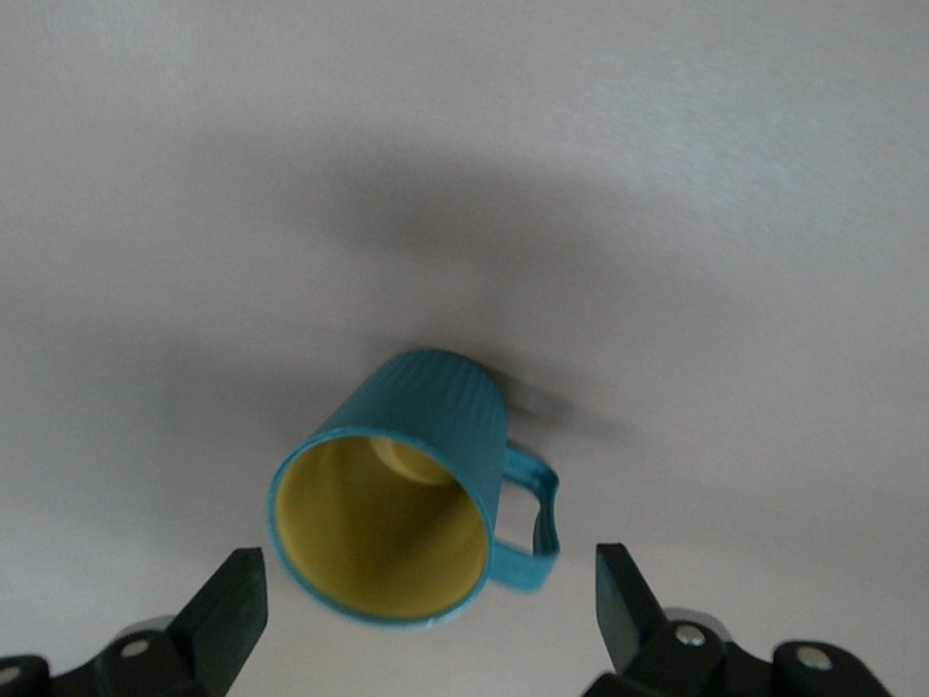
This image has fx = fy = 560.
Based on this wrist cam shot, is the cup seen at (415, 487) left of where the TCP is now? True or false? True
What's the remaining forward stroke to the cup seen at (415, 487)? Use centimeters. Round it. 12
